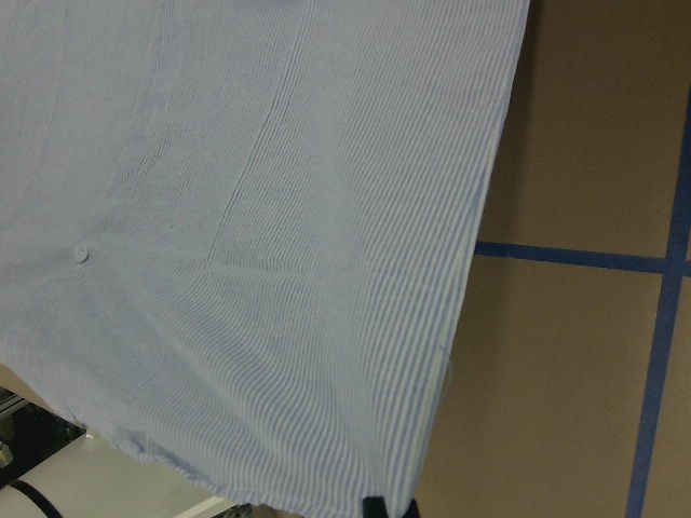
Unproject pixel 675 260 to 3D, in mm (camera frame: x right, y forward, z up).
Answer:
(189, 286, -2)

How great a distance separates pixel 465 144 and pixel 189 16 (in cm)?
24.6

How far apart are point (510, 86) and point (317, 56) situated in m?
0.128

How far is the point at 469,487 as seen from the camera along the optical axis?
428 mm

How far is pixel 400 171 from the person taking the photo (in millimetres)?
288

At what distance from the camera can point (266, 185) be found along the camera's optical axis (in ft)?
1.123

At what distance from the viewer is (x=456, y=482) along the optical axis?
43.3cm

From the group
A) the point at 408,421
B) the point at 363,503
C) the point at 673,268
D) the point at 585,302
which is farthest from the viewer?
the point at 585,302

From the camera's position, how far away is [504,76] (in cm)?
27.7

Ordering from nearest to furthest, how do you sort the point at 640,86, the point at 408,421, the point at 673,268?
the point at 408,421, the point at 640,86, the point at 673,268

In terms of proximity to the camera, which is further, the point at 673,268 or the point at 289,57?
the point at 289,57

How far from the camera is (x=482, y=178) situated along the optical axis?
0.270 metres

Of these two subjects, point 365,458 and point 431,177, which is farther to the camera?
point 431,177

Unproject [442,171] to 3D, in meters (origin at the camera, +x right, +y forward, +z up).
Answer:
(0.053, 0.279, 0.048)

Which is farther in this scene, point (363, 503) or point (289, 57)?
point (289, 57)

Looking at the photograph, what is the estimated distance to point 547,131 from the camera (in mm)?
297

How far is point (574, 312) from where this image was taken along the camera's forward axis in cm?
32.7

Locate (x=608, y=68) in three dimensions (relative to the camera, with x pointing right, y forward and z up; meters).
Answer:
(0.142, 0.271, 0.103)

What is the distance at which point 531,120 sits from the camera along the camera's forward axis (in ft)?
0.984

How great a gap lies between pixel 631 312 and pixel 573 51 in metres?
0.160

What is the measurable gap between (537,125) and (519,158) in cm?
2.2

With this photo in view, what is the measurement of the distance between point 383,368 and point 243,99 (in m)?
0.234

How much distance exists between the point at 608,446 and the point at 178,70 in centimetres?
42.3
